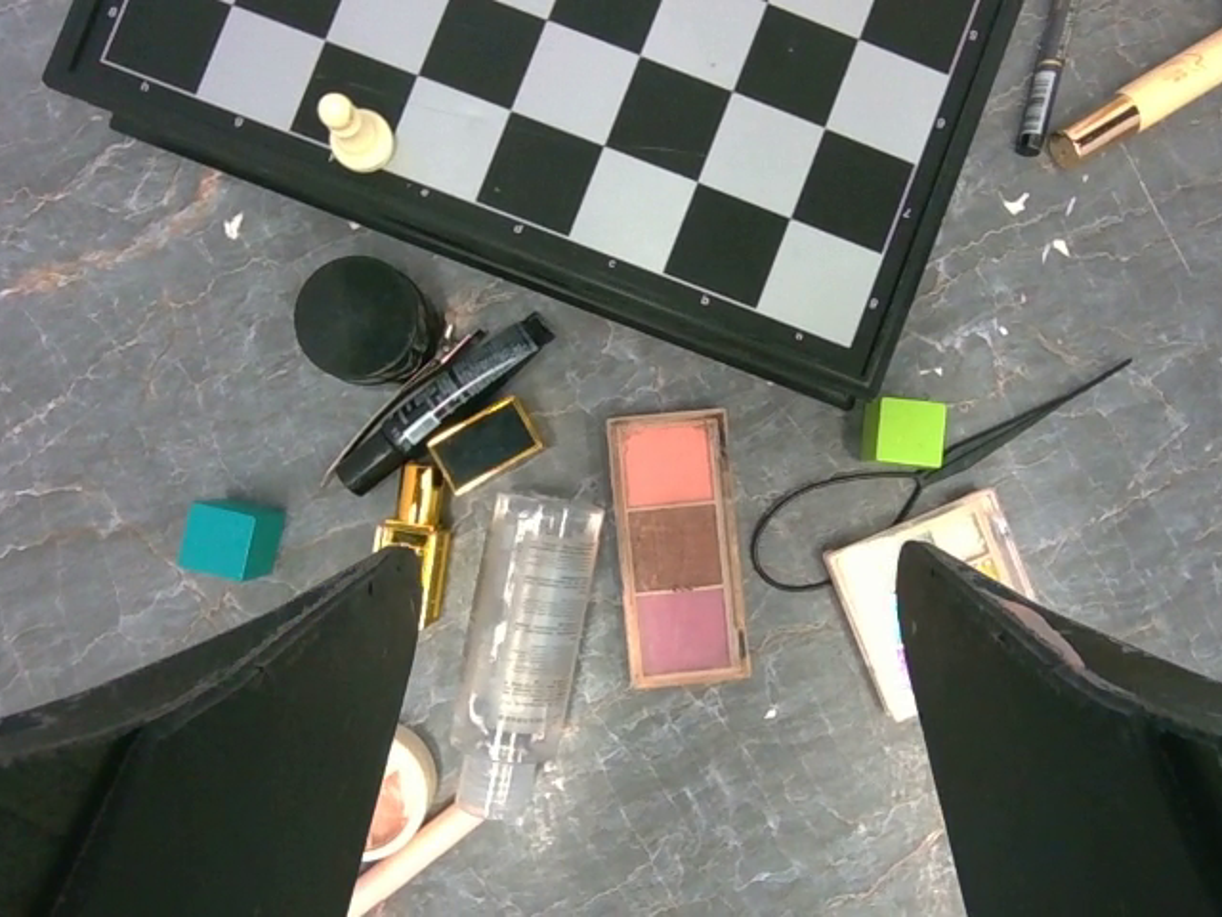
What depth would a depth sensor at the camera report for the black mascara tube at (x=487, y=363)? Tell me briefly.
The black mascara tube at (x=487, y=363) appears at a camera distance of 12.1 in.
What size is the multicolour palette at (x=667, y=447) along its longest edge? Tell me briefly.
A ruler laid along the multicolour palette at (x=667, y=447) would read about 4.1 in.
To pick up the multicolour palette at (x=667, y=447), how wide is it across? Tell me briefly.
The estimated width of the multicolour palette at (x=667, y=447) is 1.8 in.
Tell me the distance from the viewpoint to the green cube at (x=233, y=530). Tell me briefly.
From the viewpoint of this photo, the green cube at (x=233, y=530) is 11.8 in away.
